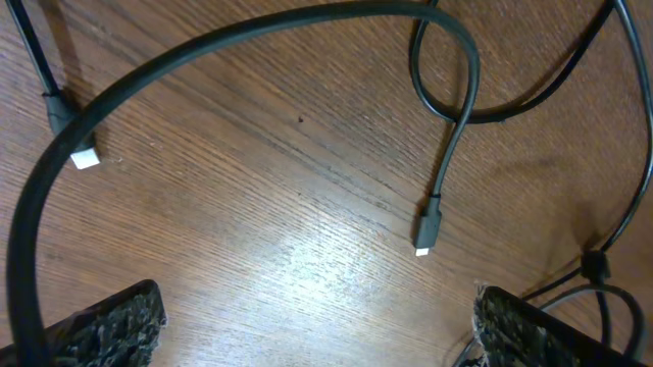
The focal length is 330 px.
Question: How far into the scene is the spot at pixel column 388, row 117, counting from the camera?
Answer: 14.5 cm

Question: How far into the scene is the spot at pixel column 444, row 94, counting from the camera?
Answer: 14.5 cm

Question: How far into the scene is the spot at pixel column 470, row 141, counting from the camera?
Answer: 16.1 cm

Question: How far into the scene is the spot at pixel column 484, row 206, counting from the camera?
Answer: 18.7 cm

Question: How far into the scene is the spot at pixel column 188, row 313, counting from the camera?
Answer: 18.1 cm

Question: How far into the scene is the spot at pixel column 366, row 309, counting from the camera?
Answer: 21.4 cm

